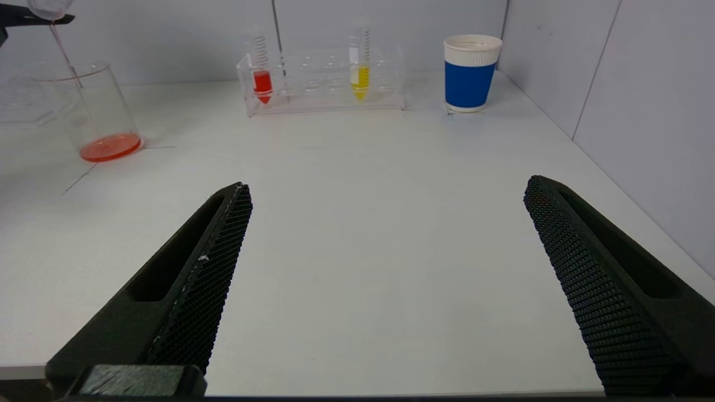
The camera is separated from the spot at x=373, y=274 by 0.288 metres.
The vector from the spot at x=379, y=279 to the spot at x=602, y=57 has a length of 0.343 metres.
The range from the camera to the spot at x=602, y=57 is 0.387 metres.
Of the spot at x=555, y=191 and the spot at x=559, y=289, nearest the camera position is the spot at x=555, y=191.
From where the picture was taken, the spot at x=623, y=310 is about 0.077 metres away.
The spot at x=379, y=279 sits 0.284 metres from the camera.
